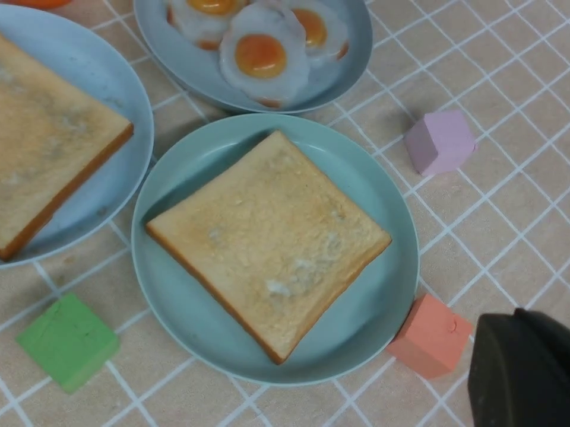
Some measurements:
Query: Any idea how wide the salmon block is? Measure in centimetres. Tell me briefly.
Result: 3.9 cm, roughly.
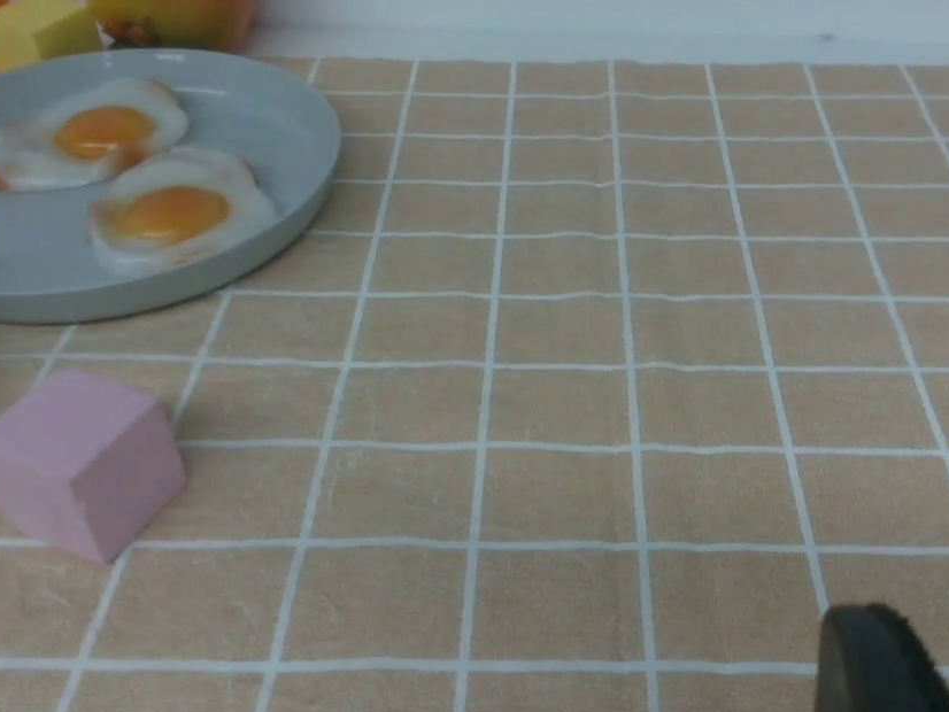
Query: Any idea how wide the pink cube is? Measure in centimetres. Tell me briefly.
Result: 5.3 cm, roughly.
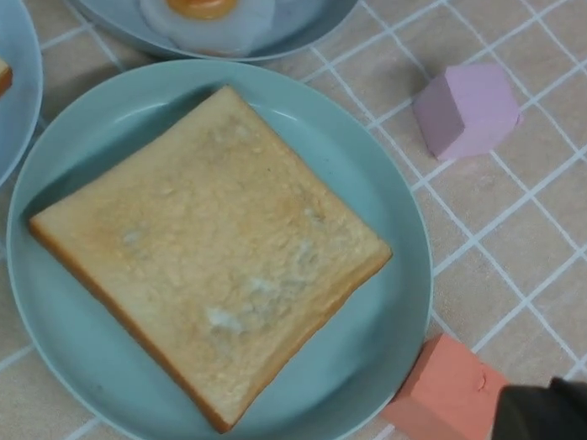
Query: Any idea how wide the mint-green empty plate is? Measure in centimetres. Tell me briefly.
Result: 18.4 cm, roughly.
